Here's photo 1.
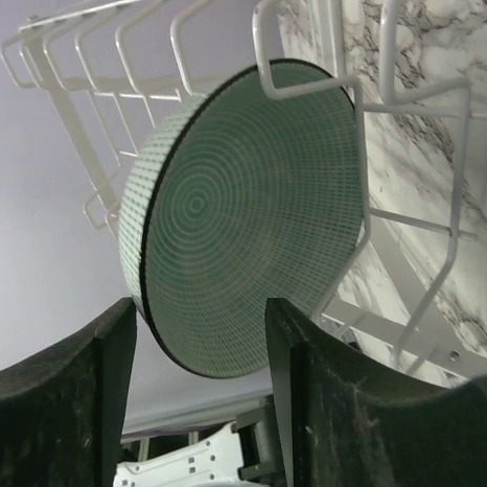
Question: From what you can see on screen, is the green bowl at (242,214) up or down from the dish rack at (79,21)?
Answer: Down

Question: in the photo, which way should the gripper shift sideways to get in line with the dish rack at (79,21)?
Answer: Left

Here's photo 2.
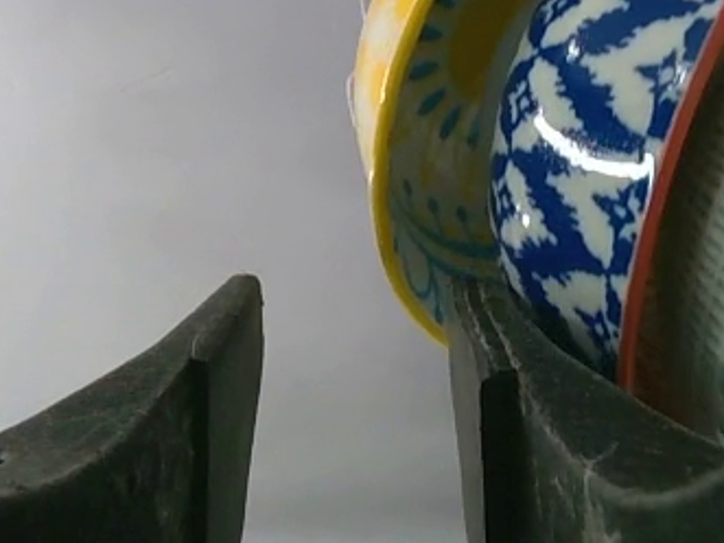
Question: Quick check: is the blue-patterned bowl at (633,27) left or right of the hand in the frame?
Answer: Right

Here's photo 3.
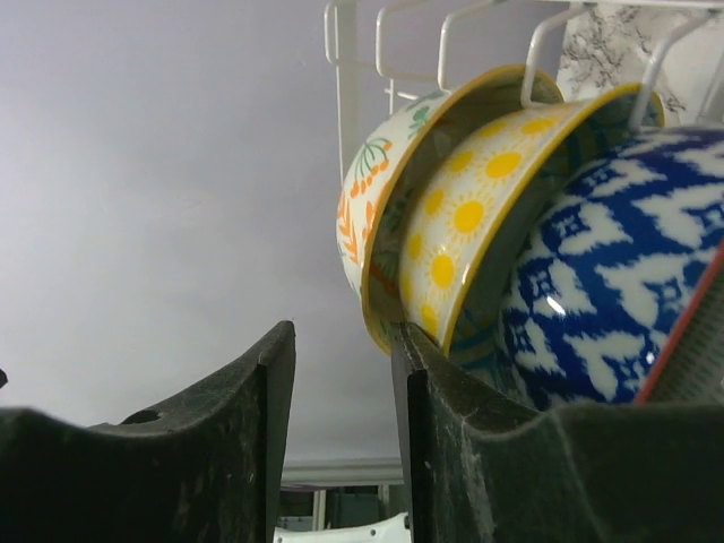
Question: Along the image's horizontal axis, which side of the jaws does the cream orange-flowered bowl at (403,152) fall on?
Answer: Right

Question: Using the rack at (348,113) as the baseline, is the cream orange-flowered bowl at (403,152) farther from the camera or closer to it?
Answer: Closer

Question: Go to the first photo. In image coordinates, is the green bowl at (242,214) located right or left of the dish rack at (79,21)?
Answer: Right

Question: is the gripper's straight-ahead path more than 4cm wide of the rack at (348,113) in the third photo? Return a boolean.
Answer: False

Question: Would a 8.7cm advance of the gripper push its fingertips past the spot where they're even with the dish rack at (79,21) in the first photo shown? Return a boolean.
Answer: False

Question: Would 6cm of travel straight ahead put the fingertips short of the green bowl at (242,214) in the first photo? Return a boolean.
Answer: False

